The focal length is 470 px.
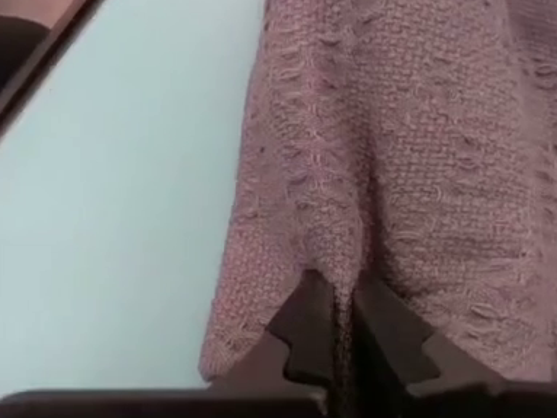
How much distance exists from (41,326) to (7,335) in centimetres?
1.0

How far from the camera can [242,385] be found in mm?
58

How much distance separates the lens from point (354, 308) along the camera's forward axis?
0.085 m

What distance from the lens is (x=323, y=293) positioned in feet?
0.297

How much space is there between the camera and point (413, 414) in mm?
56

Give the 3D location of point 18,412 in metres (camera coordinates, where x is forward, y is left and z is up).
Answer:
(0.034, 0.019, -0.015)

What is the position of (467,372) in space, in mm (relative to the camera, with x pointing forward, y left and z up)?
(61, -25, -21)

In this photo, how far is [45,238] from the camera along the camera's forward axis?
0.499ft

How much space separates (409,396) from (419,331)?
0.73 inches

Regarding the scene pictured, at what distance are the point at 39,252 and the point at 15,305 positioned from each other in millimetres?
17

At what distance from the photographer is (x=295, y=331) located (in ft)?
0.242

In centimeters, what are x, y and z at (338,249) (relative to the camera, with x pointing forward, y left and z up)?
(10.1, -1.3, -0.9)

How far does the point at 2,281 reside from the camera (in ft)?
0.480

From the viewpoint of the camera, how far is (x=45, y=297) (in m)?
0.143

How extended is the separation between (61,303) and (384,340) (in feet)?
0.355

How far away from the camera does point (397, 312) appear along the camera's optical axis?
8.1cm
